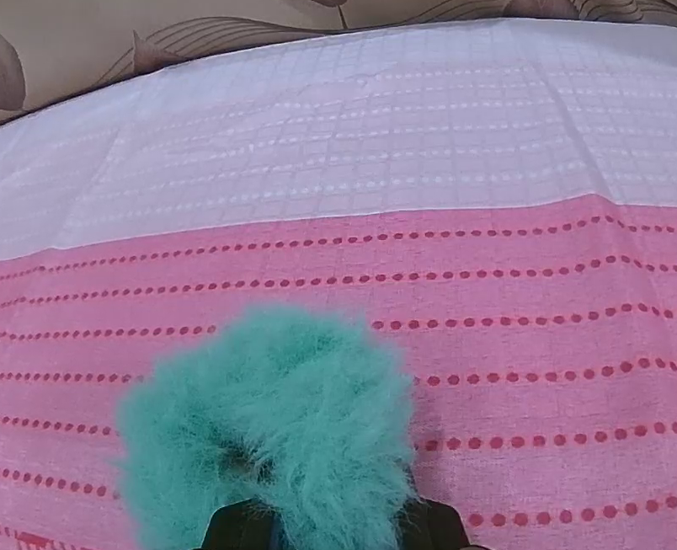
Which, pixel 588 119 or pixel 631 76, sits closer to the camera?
pixel 588 119

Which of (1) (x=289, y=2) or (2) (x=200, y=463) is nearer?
(2) (x=200, y=463)

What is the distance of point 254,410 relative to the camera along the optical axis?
10.3 centimetres

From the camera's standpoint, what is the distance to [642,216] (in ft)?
0.554

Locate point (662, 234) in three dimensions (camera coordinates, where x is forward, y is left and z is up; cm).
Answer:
(16.1, -11.6, 1.7)

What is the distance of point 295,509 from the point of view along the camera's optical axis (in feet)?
0.284

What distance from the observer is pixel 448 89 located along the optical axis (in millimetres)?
257

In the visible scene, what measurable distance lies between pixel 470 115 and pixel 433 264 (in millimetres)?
102

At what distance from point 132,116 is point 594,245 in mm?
292

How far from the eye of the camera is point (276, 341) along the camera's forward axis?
0.115 meters

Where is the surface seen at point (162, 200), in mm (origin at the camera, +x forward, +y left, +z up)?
(234, 82, 37)

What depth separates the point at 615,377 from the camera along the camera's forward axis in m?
0.126

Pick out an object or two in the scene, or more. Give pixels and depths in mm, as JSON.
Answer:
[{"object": "cloth", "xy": [676, 350], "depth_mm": 128}, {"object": "fluffy teal scrunchie", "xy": [263, 426], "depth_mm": 100}]

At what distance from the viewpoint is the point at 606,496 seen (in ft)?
0.341

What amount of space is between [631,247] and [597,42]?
0.197 metres

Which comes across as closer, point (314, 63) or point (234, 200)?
point (234, 200)

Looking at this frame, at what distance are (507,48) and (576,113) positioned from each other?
0.277 ft

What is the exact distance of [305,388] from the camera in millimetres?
104
